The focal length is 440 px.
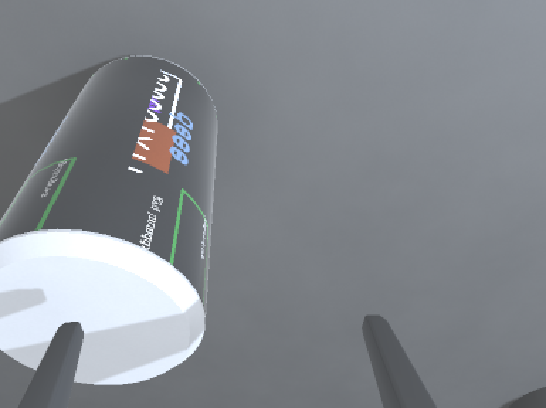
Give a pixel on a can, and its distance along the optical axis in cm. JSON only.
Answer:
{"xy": [109, 230], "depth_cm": 10.2}

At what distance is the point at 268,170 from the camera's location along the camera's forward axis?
0.23 m

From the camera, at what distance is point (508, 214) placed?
264 millimetres

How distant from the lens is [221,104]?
20.8cm

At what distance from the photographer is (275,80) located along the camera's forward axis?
20.3cm

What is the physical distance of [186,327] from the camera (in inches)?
4.56

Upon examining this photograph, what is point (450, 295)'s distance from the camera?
12.03 inches

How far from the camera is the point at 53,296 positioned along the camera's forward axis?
105 millimetres

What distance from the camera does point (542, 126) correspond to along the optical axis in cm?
23.0

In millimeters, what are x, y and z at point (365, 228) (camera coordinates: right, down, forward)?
(52, 15, 264)
